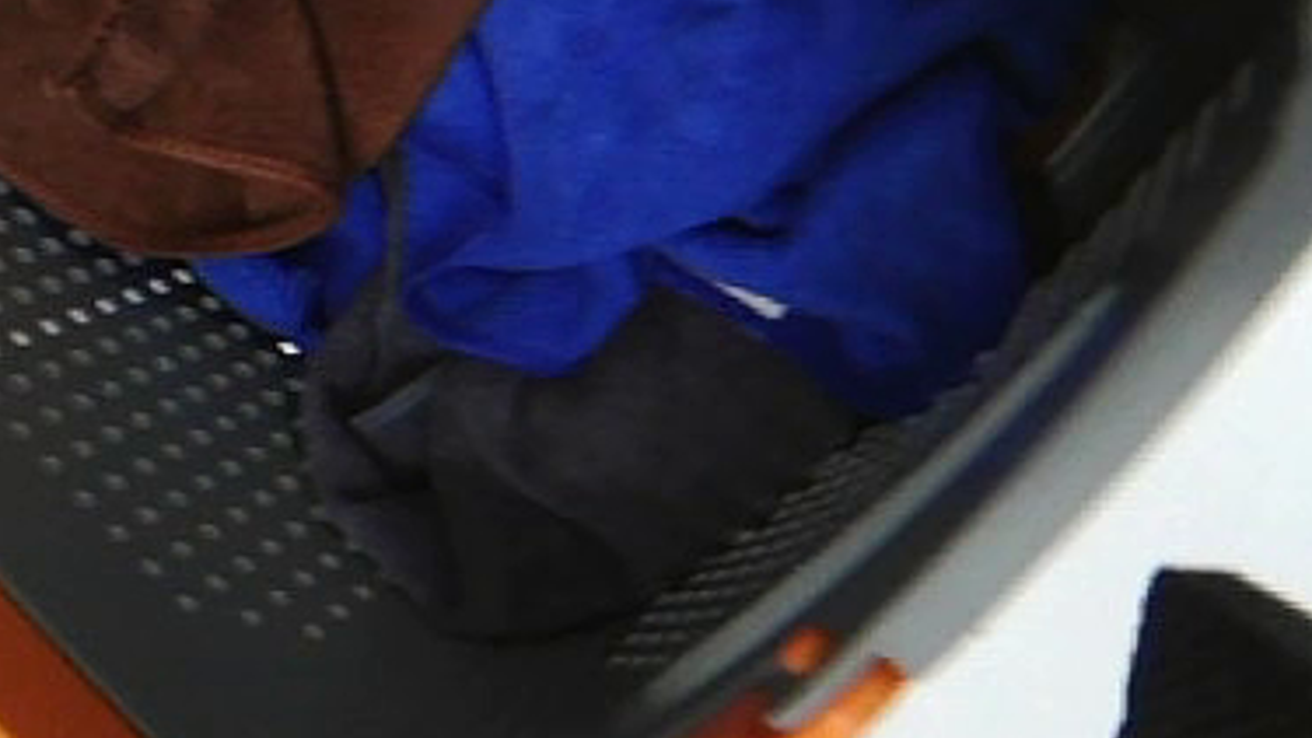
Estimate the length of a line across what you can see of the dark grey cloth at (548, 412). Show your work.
Actual size ≈ 8.9 cm
Edge pixels: (393, 568), (670, 291)
Apparent size = √((670 − 393)² + (568 − 291)²) = 392 px
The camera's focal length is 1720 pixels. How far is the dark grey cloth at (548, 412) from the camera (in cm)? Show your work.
Distance from the camera = focal length × actual size / apparent size = 1720 × 8.9 / 392 = 39.1 cm
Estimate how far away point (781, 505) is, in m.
0.367
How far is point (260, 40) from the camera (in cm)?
36.3
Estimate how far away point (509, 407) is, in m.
0.383
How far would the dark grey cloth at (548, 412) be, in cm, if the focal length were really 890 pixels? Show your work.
Distance from the camera = focal length × actual size / apparent size = 890 × 8.9 / 392 = 20.2 cm
